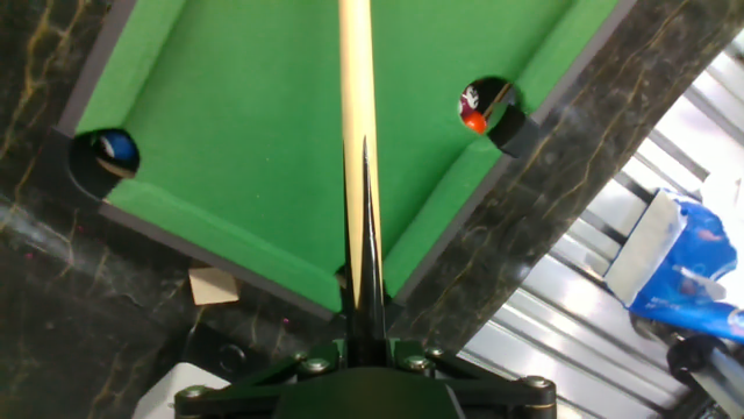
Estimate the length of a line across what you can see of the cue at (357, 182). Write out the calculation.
Physical span ~ 1.0 cm
Edge pixels: (344, 183), (377, 182)
Apparent span = sqrt((377 - 344)**2 + (183 - 182)**2) = 33 px
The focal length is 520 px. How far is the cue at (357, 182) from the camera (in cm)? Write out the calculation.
Distance = focal length * physical span / apparent span = 520 * 1.0 / 33 = 15.8 cm
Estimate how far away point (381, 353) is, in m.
0.16
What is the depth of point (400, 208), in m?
0.34
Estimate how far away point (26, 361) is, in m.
0.41
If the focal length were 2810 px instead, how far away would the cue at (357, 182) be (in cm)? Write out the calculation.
Distance = focal length * physical span / apparent span = 2810 * 1.0 / 33 = 85.2 cm
